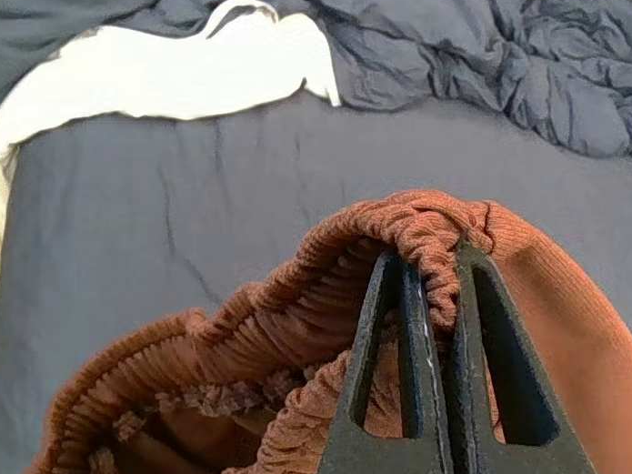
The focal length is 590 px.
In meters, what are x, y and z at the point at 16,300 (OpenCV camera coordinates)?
(-0.343, 0.075, 0.720)

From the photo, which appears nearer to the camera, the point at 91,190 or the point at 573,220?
the point at 91,190

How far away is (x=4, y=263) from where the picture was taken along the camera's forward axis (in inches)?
30.00

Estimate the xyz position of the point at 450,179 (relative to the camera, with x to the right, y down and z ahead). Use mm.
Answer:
(240, -101, 1044)

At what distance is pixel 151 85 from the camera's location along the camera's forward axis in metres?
0.903

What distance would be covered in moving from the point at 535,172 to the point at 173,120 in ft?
2.237

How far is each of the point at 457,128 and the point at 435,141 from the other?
75 millimetres

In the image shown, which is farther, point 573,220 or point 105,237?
point 573,220

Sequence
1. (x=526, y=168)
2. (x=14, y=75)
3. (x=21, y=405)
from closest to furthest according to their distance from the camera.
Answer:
(x=21, y=405) < (x=14, y=75) < (x=526, y=168)

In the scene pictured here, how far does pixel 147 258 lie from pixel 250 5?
45.6cm

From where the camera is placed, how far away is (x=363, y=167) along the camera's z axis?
38.79 inches

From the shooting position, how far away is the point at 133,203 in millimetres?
817

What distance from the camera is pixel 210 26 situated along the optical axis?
3.108 feet

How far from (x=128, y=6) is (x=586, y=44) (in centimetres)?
96.9

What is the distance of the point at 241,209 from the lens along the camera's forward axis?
862mm

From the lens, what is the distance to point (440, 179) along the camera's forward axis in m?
1.035

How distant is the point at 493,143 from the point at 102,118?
0.698 m

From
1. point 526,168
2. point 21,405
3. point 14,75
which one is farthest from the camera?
point 526,168

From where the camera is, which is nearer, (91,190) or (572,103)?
(91,190)

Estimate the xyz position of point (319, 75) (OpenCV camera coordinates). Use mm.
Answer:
(9, -272, 1028)

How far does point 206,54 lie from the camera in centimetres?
93.8

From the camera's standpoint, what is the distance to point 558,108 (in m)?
1.214

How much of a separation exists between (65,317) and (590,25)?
4.058ft
